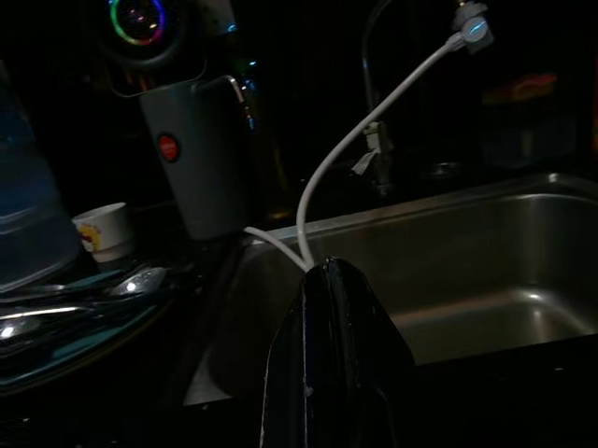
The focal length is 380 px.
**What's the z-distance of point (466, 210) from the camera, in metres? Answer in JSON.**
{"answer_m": 0.613}

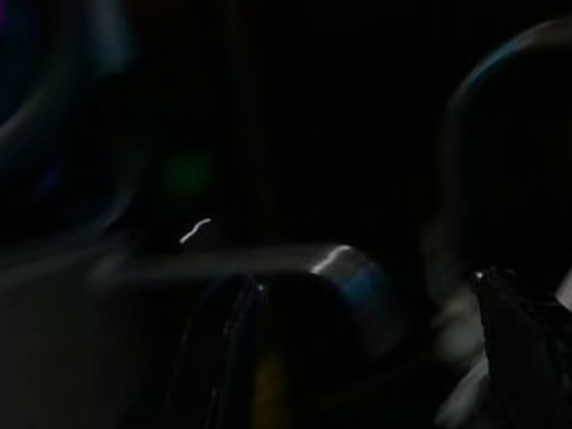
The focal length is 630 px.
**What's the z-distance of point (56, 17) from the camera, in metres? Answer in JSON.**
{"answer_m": 0.249}

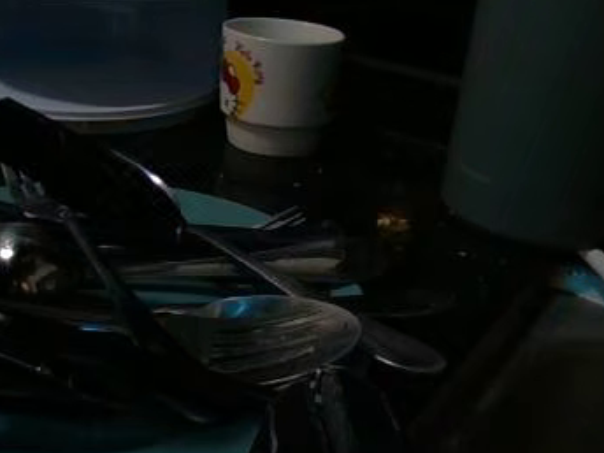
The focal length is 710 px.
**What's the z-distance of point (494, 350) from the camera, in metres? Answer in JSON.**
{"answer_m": 0.360}

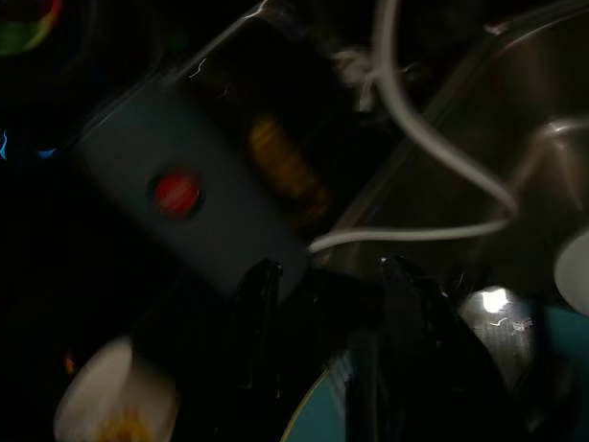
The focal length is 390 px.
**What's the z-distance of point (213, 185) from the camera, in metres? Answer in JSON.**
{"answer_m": 0.359}

